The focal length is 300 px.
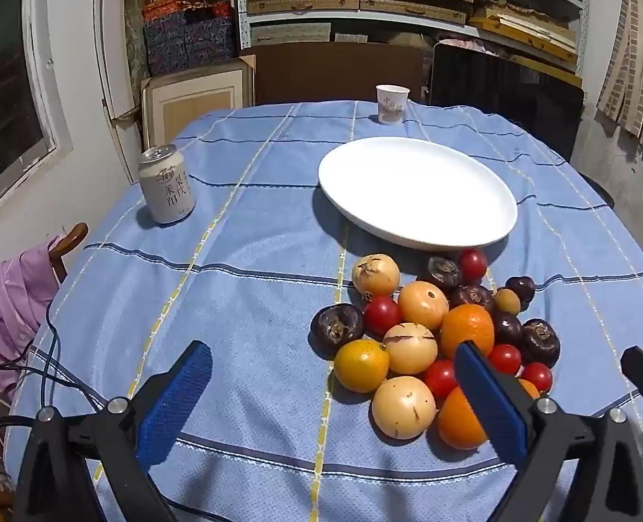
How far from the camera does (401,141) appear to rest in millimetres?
431

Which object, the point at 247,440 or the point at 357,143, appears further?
the point at 357,143

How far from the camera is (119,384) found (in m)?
0.191

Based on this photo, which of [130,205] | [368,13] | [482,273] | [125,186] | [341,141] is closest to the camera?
[482,273]

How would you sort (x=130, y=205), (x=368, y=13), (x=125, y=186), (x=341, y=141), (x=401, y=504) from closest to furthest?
(x=401, y=504)
(x=130, y=205)
(x=341, y=141)
(x=368, y=13)
(x=125, y=186)

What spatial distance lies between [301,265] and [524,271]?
246mm

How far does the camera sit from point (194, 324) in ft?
0.786

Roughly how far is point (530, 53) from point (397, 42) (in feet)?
2.537

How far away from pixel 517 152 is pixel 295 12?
1225mm

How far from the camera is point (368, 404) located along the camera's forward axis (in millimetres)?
188

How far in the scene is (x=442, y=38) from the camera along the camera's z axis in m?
1.110

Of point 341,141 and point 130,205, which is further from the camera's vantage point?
point 341,141

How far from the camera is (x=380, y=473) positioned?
0.488 feet

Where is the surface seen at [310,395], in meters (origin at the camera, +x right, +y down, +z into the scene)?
(-0.008, 0.097, 0.196)

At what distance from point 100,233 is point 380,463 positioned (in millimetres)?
425

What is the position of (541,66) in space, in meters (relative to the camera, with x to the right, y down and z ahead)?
(1.177, -1.066, 0.992)

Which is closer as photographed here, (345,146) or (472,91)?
(345,146)

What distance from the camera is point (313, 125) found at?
1.911 feet

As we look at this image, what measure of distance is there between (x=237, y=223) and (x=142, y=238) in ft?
0.422

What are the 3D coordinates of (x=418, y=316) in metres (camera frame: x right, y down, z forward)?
(0.075, 0.043, 0.216)

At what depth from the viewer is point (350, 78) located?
123.8 cm

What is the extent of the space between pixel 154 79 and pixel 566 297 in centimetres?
182.6

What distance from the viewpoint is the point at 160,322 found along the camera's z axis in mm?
239
